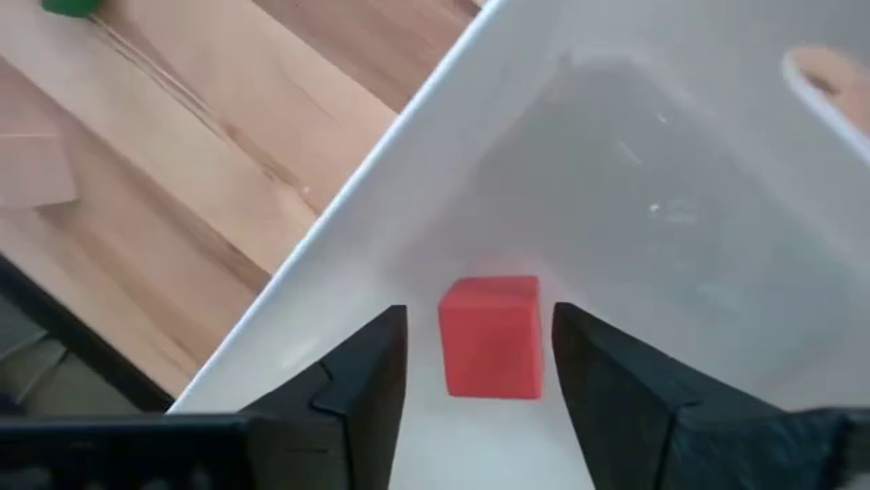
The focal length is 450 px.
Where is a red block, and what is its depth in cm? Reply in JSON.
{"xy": [487, 308], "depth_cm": 11.9}
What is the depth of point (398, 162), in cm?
16.2
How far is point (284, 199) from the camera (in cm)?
18.0
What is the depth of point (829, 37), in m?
0.12
